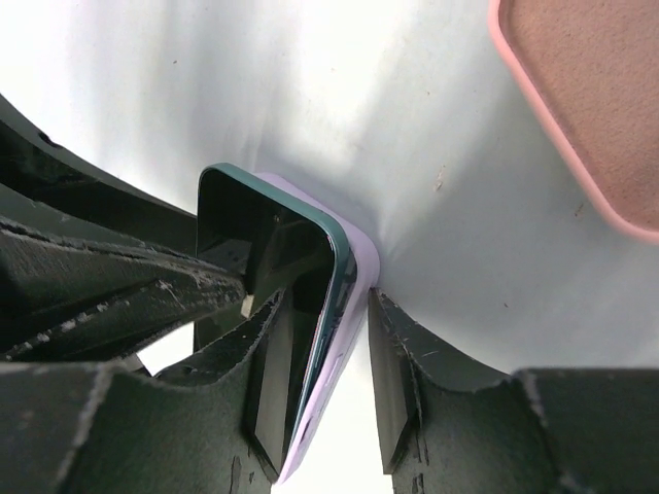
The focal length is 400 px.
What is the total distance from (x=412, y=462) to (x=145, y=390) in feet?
0.162

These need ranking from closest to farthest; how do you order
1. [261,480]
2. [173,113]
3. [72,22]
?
[261,480], [173,113], [72,22]

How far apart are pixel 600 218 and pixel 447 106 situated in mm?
53

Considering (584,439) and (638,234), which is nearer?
(584,439)

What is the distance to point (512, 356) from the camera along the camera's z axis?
4.91 inches

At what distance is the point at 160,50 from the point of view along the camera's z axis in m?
0.209

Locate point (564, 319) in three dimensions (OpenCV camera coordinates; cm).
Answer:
(6.5, 2.0, 11.3)

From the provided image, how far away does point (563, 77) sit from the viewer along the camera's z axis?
9.9 centimetres

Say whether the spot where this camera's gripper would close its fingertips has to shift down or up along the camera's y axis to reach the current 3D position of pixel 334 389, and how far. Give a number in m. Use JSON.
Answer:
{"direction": "down", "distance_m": 0.045}

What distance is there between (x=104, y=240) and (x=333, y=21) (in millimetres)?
108

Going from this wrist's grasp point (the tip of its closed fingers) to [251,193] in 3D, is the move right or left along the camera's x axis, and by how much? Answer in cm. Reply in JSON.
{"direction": "left", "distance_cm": 3.0}

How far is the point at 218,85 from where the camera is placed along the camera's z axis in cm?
18.6

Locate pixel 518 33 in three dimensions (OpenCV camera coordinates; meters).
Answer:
(0.047, -0.056, 0.102)

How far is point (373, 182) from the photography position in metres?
0.144

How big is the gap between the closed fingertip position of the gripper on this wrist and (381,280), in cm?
2.0

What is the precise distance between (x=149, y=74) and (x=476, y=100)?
18.3 cm

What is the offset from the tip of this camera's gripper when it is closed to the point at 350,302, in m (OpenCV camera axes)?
(0.007, 0.002, -0.004)

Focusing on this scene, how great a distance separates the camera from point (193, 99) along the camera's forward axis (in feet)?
0.654

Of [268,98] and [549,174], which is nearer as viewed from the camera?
[549,174]

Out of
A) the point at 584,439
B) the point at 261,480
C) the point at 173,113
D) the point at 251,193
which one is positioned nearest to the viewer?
the point at 584,439

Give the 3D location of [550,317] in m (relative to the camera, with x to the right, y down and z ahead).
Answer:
(0.063, 0.020, 0.116)

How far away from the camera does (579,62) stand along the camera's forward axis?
96mm

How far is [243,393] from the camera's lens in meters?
0.061

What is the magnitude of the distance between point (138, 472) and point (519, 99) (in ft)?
0.386

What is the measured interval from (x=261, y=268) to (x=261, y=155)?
0.051 m

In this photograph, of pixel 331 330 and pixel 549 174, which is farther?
pixel 331 330

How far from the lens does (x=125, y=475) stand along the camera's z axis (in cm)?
3.5
